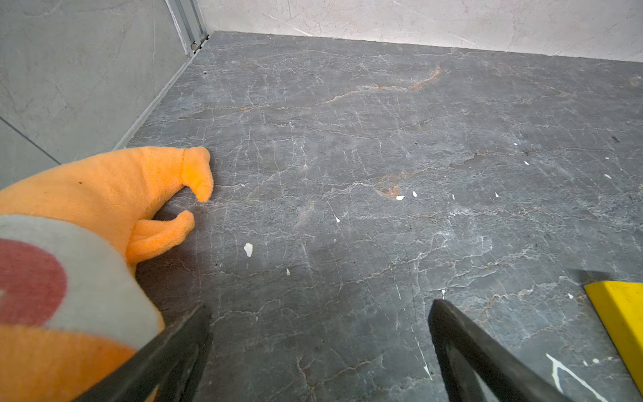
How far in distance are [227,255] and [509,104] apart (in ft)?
1.12

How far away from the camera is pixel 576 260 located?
0.17m

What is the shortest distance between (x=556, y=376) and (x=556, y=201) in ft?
0.43

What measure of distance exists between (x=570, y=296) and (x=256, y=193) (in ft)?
0.78

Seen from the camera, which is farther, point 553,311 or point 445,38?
point 445,38

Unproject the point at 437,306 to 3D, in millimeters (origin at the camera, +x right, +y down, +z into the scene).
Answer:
(47, 43, 89)

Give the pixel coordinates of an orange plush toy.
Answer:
[86,209]

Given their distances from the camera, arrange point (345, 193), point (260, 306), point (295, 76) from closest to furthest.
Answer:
1. point (260, 306)
2. point (345, 193)
3. point (295, 76)

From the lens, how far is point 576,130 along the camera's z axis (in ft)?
0.80

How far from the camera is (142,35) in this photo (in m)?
0.31

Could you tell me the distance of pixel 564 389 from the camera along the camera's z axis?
125 mm

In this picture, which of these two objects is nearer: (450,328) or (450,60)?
(450,328)

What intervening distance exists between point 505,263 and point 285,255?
0.525ft

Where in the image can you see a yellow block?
(619, 313)

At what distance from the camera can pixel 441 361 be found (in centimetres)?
8.7

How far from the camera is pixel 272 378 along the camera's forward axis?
127 mm

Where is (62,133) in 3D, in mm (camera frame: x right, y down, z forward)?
(-270, -57, 234)

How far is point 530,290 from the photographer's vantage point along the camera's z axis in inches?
6.04

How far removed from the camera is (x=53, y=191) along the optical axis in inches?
4.52
